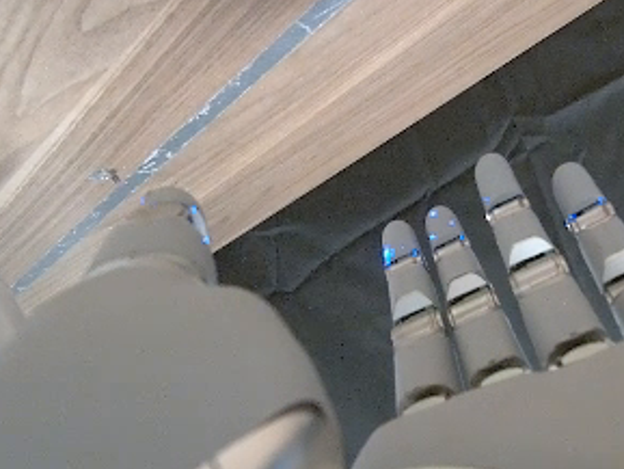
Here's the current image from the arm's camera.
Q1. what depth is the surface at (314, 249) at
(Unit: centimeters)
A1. 66.0 cm

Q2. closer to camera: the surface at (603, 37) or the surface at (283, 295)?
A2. The surface at (603, 37)

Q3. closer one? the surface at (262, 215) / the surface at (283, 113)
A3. The surface at (283, 113)

